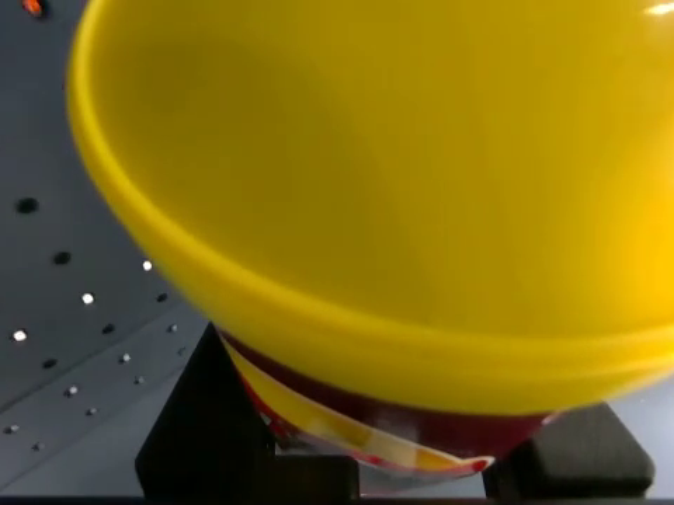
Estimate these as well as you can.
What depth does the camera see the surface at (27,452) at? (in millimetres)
219 mm
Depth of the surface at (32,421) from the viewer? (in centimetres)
21.0 cm
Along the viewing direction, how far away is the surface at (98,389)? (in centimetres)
22.5 cm
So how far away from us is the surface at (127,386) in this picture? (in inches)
9.4 in
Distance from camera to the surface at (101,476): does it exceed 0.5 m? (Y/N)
N
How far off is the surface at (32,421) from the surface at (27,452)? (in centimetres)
2.2 cm
